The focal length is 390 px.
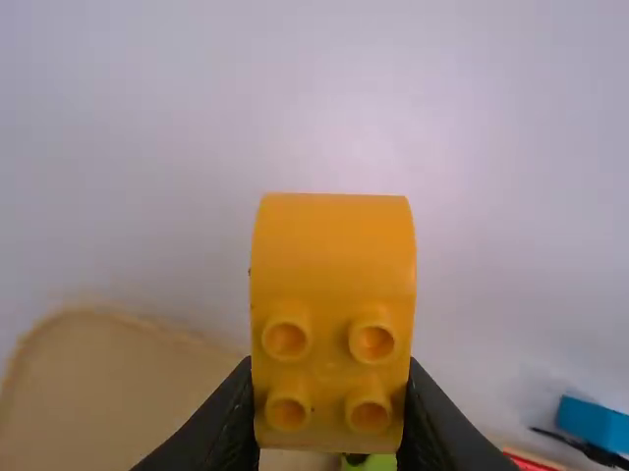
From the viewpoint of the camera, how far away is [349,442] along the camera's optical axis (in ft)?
0.256

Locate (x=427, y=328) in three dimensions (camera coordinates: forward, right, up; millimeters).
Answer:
(219, 59, -51)

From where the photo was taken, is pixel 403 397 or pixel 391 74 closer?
pixel 403 397

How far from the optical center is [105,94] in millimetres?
187

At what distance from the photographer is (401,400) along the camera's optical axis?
78 mm

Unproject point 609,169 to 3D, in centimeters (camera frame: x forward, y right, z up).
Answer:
(23.0, 17.4, 4.3)

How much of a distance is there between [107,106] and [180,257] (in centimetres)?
8.2

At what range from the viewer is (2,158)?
0.182 meters

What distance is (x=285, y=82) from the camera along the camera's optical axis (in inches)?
7.84

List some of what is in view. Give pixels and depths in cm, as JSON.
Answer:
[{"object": "curved yellow block", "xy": [334, 246], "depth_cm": 6.9}]

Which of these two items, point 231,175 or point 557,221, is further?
point 557,221

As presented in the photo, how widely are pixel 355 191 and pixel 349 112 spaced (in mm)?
43

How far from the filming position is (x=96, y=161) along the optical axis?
188 mm

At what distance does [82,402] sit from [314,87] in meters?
0.200

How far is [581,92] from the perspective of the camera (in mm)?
224

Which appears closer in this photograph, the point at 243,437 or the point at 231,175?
the point at 243,437

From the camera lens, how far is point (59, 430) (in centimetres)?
18.9

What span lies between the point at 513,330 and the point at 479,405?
49 millimetres
